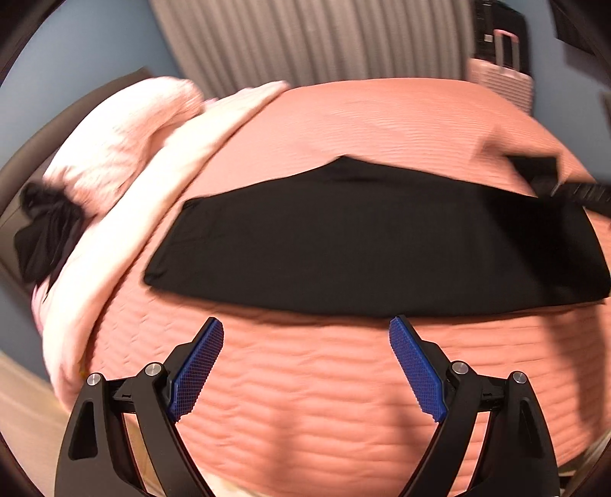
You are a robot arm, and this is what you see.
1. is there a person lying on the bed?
no, nobody's on it
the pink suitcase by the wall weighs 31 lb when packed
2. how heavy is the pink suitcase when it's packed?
31 lb
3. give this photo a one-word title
laundry
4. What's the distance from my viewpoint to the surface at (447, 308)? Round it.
Its depth is about 7 inches.
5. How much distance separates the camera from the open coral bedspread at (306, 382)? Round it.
About 7 inches.
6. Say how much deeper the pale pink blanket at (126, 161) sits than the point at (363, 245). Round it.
11 inches farther.
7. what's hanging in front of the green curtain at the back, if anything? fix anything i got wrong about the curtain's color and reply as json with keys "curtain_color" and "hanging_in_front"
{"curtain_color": "grey, not green", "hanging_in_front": null}
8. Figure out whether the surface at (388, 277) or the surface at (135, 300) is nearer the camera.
The surface at (388, 277), I think.
